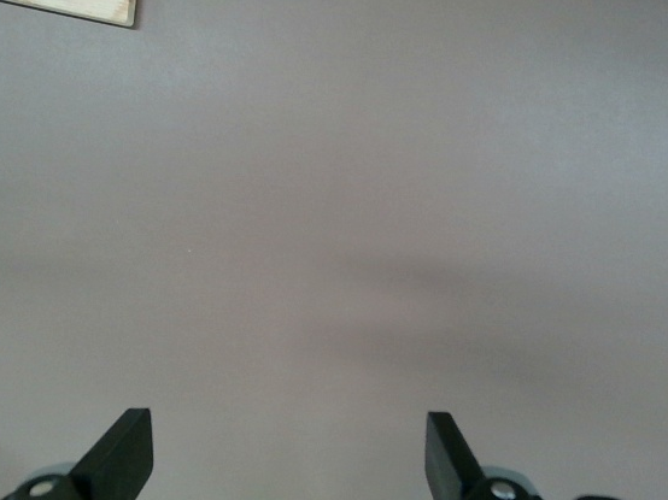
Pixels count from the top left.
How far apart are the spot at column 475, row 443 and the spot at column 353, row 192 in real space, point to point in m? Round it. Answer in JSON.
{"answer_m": 0.36}
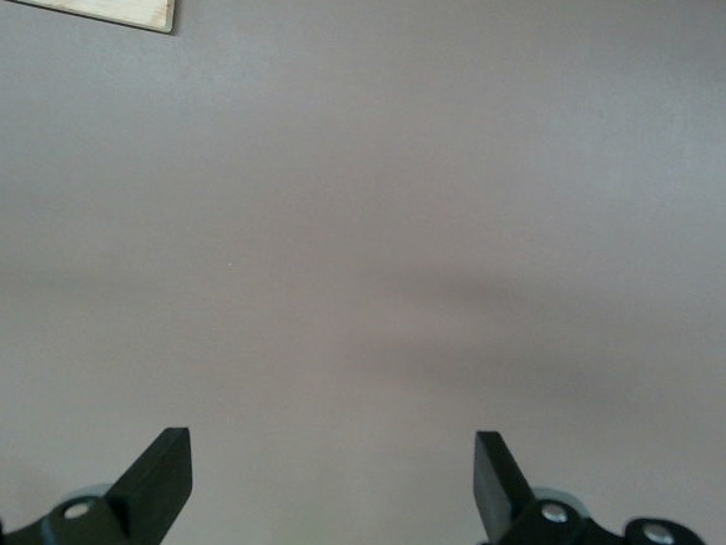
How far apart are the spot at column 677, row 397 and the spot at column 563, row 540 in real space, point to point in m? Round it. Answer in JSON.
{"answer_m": 0.60}
